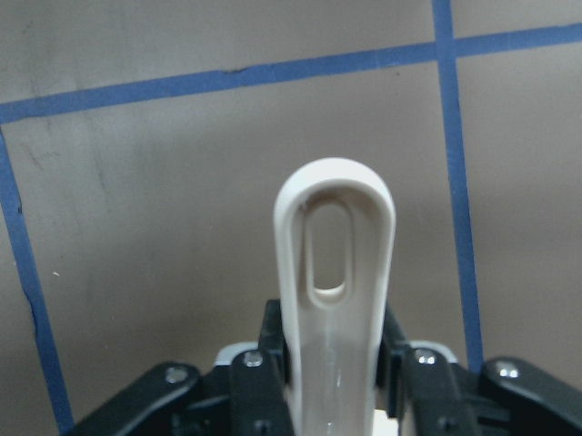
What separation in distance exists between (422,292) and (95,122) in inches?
7.84

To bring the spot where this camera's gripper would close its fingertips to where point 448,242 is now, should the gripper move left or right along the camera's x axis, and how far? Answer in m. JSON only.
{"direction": "right", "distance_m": 0.073}

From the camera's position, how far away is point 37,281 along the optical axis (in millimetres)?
229

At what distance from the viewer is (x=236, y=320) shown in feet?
0.780

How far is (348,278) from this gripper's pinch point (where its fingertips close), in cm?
1.7

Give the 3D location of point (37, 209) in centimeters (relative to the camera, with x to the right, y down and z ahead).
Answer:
(-13.8, -0.4, 22.4)

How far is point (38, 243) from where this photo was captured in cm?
22.6

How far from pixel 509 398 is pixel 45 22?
0.252 metres

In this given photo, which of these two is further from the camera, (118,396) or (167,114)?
(167,114)

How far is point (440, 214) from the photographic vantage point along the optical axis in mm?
236

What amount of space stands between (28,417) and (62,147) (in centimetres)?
15.4

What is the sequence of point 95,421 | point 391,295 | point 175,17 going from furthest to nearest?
point 391,295 → point 175,17 → point 95,421

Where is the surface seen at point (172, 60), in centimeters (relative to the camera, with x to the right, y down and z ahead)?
(-6.5, -8.0, 21.8)

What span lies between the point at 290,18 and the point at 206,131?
0.072 m

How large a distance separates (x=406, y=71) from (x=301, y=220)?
0.128 m

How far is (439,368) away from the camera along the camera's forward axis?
0.338 feet

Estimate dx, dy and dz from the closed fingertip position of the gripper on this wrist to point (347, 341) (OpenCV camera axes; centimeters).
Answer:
(0.6, 0.6, -0.6)

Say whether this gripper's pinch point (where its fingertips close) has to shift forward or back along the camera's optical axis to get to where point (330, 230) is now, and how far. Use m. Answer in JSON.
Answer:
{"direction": "forward", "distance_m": 0.074}

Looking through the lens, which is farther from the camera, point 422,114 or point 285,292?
point 422,114

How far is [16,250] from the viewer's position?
22.6 centimetres

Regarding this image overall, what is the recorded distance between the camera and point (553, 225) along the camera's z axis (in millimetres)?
240

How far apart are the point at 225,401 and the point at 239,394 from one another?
11 mm

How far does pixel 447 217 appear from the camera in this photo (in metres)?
0.236

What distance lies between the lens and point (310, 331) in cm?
15.4

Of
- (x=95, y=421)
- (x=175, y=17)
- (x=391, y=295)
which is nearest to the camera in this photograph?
(x=95, y=421)

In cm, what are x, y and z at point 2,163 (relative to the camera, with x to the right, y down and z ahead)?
(-15.4, -2.8, 22.0)

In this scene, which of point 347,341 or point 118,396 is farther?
point 347,341
